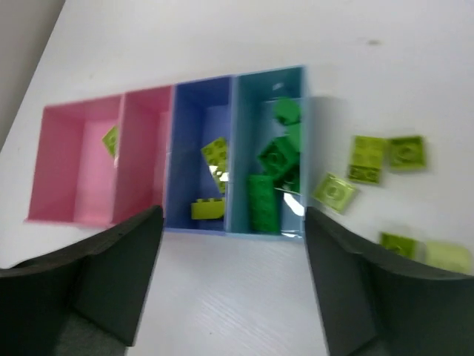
**Question:** Before grasping the pink bin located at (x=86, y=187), should you move the gripper right?
**Answer:** No

**Question:** To center the gripper on the yellow-green lego located at (x=206, y=209), go left or right?
**Answer:** left

**Question:** How far forward must the end effector still travel before its fingertips draw level with the yellow-green lego located at (x=206, y=209)? Answer in cm.
**Answer:** 10.3

**Question:** How far is it, along the gripper's heading, from the fingertips to the pink bin? Answer in cm.
**Answer:** 19.3

